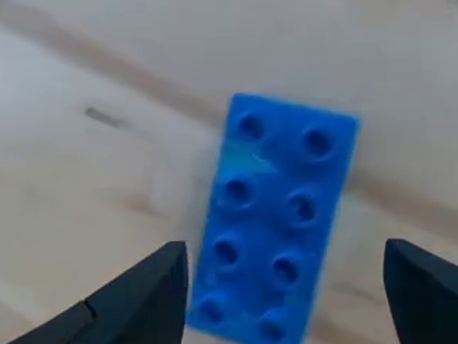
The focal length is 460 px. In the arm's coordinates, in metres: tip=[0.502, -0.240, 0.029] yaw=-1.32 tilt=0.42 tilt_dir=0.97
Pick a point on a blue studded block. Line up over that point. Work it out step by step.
Blue studded block: pixel (271, 224)
Spot straight below the gripper: (297, 252)
Error right in the image ≈ -0.007 m
Error up in the image ≈ 0.007 m
Image right, in the arm's axes = (cos(yaw), sin(yaw)) = (cos(-1.32), sin(-1.32)) = (0.248, -0.969)
Image up, in the arm's axes = (-sin(yaw), cos(yaw)) = (0.969, 0.248)
Move = error right × image right + error up × image up = -0.007 × (0.248, -0.969) + 0.007 × (0.969, 0.248) = (0.005, 0.009) m
Target = tip + move = (0.502, -0.240) + (0.005, 0.009) = (0.507, -0.231) m
Distance to move = √(0.005² + 0.009²) = 0.010 m
Lined up to begin with (within 0.02 m)? 0.010 < 0.02, so yes
